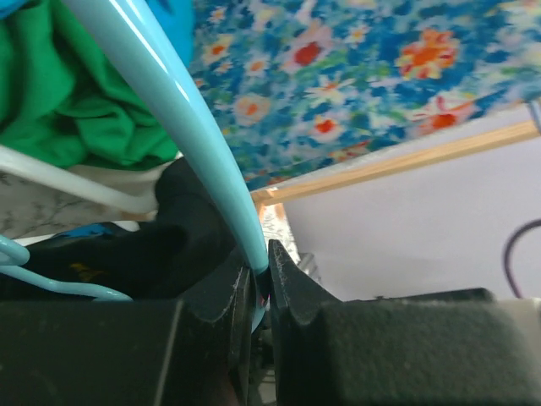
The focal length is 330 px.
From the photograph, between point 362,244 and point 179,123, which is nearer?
point 179,123

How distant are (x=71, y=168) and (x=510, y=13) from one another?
316 mm

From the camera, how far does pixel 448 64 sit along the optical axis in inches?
9.00

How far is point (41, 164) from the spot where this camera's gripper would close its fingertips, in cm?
15.2

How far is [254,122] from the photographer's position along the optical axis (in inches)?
11.38

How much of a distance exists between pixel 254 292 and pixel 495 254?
2.209ft

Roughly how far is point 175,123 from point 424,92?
22.0 cm

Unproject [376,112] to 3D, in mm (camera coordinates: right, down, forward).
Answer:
(83, -69, 243)

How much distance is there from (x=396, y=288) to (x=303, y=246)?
0.744ft

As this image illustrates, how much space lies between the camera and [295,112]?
10.76 inches

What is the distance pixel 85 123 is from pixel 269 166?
0.460 ft

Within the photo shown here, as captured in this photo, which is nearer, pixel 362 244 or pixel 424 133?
pixel 424 133

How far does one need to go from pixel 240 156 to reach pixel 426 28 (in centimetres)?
17.1

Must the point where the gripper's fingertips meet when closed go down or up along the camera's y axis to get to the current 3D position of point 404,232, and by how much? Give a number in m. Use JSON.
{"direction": "down", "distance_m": 0.035}

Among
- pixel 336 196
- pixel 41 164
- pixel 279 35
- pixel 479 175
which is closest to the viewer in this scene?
pixel 41 164

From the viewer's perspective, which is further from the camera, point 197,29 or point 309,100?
point 197,29

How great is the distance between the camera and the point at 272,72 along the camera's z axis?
0.301 meters

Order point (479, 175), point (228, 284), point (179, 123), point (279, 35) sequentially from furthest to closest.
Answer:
point (479, 175)
point (279, 35)
point (228, 284)
point (179, 123)

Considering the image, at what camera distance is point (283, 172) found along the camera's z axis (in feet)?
0.934

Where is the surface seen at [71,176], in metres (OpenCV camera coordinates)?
(-0.127, -0.020, 0.218)

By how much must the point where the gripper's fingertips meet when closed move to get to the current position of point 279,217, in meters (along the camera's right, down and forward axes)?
(0.034, 0.006, 0.549)

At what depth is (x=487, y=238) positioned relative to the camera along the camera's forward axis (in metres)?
0.619

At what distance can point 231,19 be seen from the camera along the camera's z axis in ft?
1.128

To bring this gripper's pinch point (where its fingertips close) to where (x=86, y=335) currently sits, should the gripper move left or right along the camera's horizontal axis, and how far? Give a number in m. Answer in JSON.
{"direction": "left", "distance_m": 0.016}

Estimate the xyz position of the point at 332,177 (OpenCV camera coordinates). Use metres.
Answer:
(0.114, -0.048, 0.548)

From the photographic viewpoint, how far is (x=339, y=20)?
0.278m

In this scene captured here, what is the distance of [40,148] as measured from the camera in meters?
0.216
